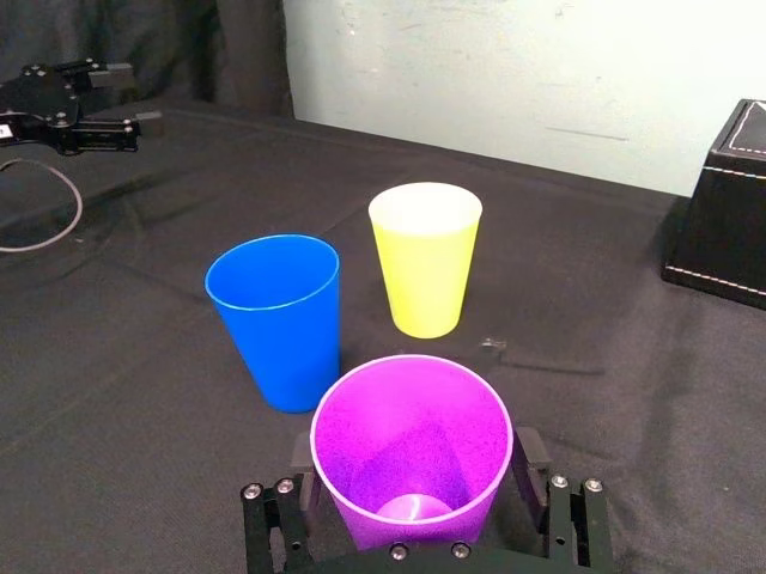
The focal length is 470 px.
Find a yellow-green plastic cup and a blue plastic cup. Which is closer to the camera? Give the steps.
Yellow-green plastic cup: pixel (424, 221), depth ≈ 29.8 cm
Blue plastic cup: pixel (272, 287), depth ≈ 26.3 cm
Depths: 26.3 < 29.8
Answer: blue plastic cup
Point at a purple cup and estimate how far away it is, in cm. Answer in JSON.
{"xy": [413, 431], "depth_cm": 18.4}
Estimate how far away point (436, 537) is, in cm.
14.0
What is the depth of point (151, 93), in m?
0.822
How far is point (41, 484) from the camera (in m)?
0.231
